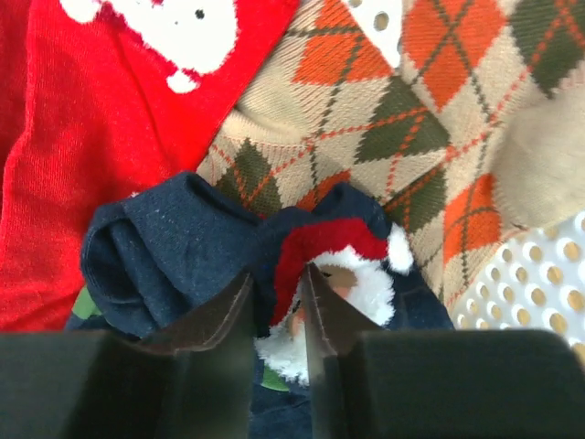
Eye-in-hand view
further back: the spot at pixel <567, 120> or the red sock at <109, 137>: the red sock at <109, 137>
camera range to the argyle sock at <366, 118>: 13.1 centimeters
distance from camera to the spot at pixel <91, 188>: 15.0 centimeters
